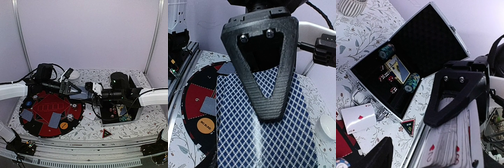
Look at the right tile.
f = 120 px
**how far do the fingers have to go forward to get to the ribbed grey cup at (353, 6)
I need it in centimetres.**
29.6 cm

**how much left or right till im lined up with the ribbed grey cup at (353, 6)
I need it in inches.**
9.5 in left

